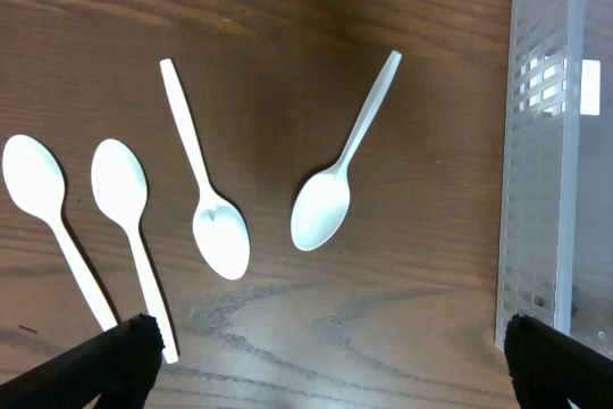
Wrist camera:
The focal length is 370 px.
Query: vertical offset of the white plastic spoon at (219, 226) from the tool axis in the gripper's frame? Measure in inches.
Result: Go 2.5 inches down.
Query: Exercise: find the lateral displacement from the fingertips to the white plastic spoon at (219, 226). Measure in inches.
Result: Close to 3.2 inches to the left.
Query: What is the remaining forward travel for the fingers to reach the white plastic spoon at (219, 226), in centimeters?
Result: That'd be 16.7 centimeters.
